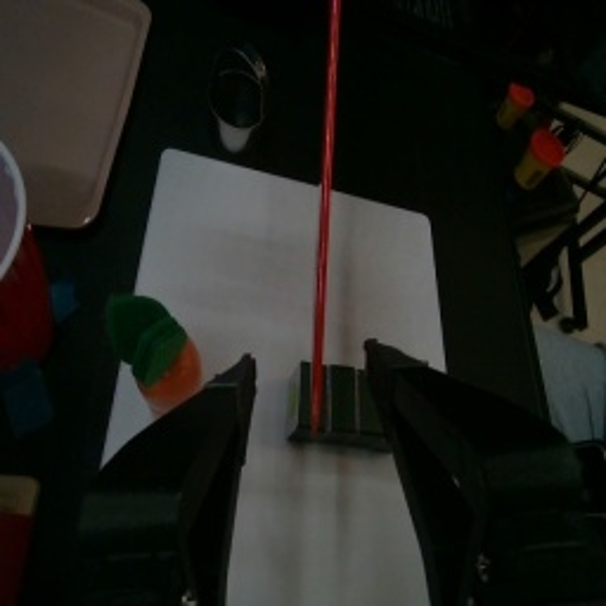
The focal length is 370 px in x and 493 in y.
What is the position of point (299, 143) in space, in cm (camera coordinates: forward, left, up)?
(39.4, 0.5, 13.0)

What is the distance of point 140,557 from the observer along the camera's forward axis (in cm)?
6.9

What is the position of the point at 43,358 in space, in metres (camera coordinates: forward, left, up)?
(0.260, 0.184, -0.028)

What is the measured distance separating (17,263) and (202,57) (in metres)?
0.283

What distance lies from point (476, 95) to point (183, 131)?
393mm

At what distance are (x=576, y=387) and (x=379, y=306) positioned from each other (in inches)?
24.54

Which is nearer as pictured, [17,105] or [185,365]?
[185,365]

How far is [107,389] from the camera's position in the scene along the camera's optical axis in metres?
0.270

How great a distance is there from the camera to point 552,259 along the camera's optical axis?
58.68 inches

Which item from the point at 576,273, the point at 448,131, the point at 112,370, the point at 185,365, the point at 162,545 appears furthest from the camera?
the point at 576,273

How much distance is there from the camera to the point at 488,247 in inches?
16.43

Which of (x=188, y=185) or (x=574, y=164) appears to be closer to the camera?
(x=188, y=185)

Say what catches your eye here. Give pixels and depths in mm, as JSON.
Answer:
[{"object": "carrot toy", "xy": [157, 346], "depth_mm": 154}]

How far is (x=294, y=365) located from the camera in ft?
1.030

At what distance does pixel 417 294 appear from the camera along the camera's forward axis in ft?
1.214

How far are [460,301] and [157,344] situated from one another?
31.9 centimetres

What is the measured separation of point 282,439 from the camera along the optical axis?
0.959 ft

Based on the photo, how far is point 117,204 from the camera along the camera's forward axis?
317mm
